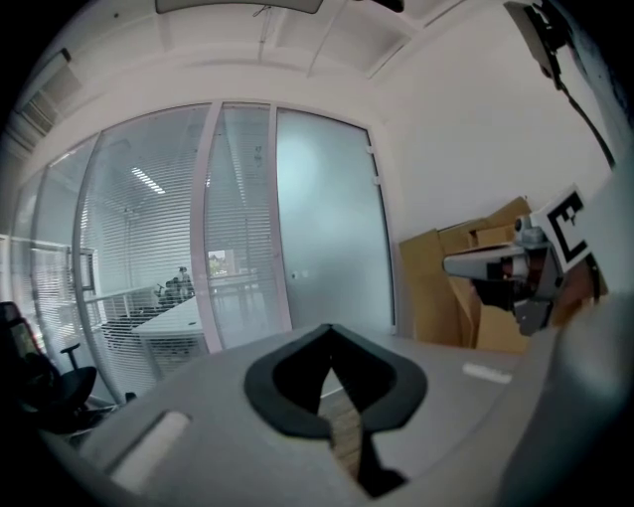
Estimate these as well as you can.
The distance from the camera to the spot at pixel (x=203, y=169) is 675 mm.
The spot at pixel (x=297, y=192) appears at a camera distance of 900 mm.
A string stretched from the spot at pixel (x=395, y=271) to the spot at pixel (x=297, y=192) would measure 949 mm.
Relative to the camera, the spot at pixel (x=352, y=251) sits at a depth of 1016 mm.
